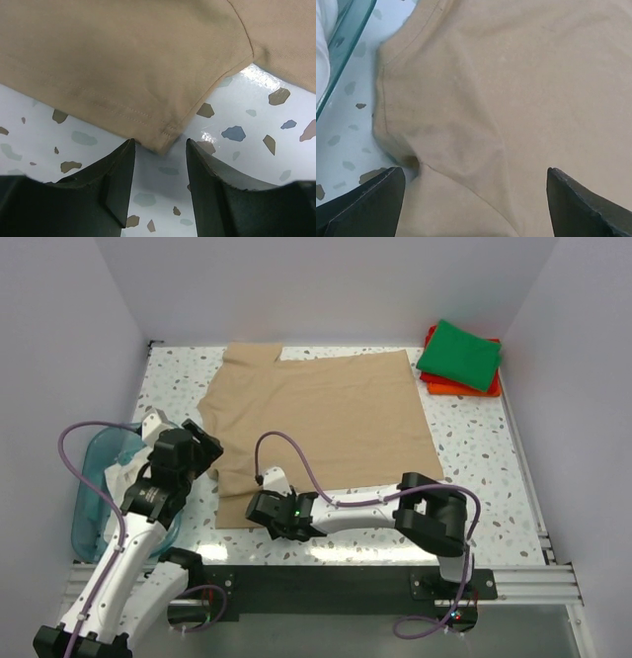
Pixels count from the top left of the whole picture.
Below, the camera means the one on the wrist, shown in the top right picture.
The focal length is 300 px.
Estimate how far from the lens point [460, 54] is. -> Roughly 33.5 centimetres.
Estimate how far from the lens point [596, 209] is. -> Roughly 8.9 centimetres.
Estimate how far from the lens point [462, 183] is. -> Roughly 32.4 centimetres.
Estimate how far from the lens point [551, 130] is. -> Roughly 38.2 centimetres.
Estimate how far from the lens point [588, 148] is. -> Roughly 40.8 centimetres.
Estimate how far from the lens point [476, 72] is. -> Roughly 34.1 centimetres.
